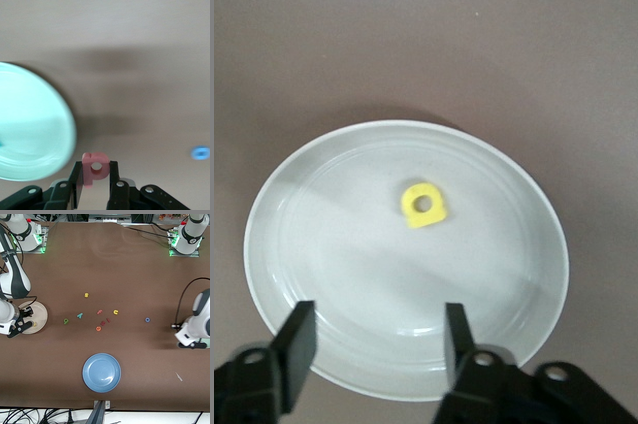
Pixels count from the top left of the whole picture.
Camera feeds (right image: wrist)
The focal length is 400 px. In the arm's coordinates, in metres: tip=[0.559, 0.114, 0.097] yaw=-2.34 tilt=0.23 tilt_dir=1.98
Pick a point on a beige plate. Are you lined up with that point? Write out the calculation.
Beige plate: pixel (334, 271)
Spot straight below the gripper: (403, 224)
Offset right in the picture ≈ -0.047 m
Offset up in the picture ≈ -0.036 m
Picture right, in the arm's axes = (cos(yaw), sin(yaw)) = (cos(-2.34), sin(-2.34)) = (-0.696, -0.718)
Picture up, in the arm's axes = (-sin(yaw), cos(yaw)) = (0.718, -0.696)
Move = offset right × picture right + offset up × picture up = -0.047 × (-0.696, -0.718) + (-0.036) × (0.718, -0.696) = (0.007, 0.059) m
New position = tip + move = (0.559, 0.114) + (0.007, 0.059) = (0.566, 0.173) m
Length of the move = √(0.007² + 0.059²) = 0.059 m
Lined up (within 0.02 m)? 0.059 ≥ 0.02, so no
